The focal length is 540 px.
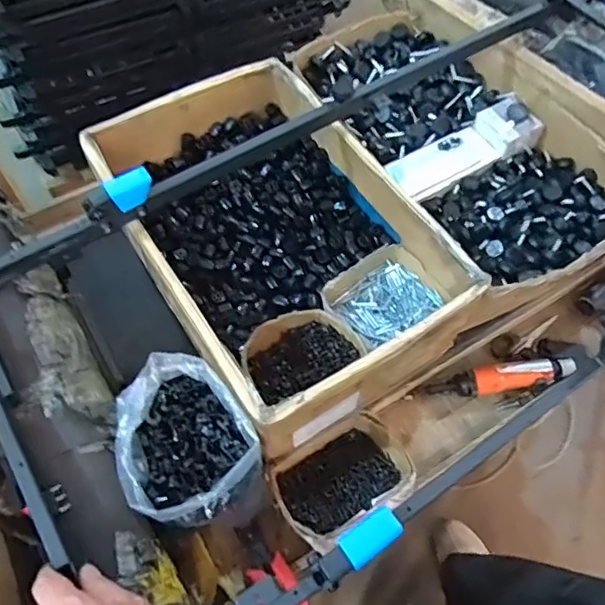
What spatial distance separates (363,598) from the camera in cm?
128.8

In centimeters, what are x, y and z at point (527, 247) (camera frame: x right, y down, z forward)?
(34.6, -8.4, 83.2)

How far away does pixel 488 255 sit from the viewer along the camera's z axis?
2.709 feet

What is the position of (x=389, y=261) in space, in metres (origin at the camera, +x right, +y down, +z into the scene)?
(0.136, -0.064, 0.841)

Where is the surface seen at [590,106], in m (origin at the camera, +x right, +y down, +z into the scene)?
(0.458, -0.312, 0.861)

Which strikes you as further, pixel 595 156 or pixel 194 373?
pixel 595 156

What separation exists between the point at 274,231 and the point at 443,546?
920mm

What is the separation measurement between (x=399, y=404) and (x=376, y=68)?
625 millimetres

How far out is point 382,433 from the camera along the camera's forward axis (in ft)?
2.392

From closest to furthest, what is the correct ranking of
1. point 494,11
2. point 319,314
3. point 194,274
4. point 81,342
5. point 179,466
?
point 179,466
point 81,342
point 319,314
point 194,274
point 494,11

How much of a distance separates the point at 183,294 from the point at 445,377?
44.1cm

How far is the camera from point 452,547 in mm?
1309

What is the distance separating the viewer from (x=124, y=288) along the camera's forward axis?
85.3cm

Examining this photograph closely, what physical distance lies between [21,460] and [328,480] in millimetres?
378

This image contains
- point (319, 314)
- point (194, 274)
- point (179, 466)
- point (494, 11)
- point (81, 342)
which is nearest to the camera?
point (179, 466)

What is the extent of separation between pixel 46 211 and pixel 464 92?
784 mm

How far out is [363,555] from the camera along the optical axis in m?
0.458

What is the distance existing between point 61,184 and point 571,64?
143.8 centimetres

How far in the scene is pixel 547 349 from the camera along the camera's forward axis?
868mm

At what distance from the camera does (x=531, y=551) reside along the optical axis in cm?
129.4

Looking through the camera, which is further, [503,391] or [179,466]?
[503,391]

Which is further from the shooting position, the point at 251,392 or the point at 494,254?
the point at 494,254

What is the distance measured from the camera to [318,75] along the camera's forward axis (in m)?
0.987
